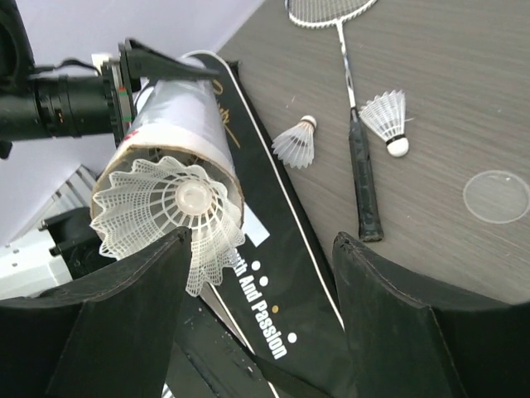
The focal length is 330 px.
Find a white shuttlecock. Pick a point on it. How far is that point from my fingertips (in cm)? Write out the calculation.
Where the fingertips would meet: at (260, 238), depth ~ 14.9 cm
White shuttlecock: at (382, 114), depth ~ 42.2 cm
Forward = object depth - fingertip depth = 42.2 - 14.9 = 27.3 cm
Right of the fingertips ~ 15.4 cm
Down from the fingertips ~ -12.8 cm
Straight-line distance = sqrt(forward**2 + right**2 + down**2) = sqrt(27.3**2 + 15.4**2 + (-12.8)**2) = 33.9 cm
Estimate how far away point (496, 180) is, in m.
0.376
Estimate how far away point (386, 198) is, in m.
0.416
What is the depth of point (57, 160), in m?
0.649
